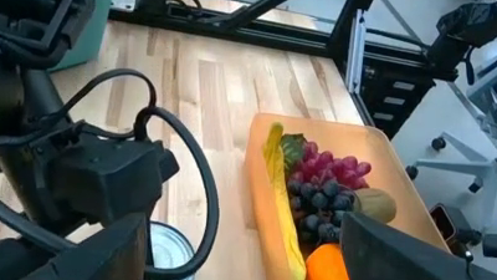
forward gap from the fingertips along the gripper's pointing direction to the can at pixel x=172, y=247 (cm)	22.8
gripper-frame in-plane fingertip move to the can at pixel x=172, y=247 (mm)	46 to the left, 152 down
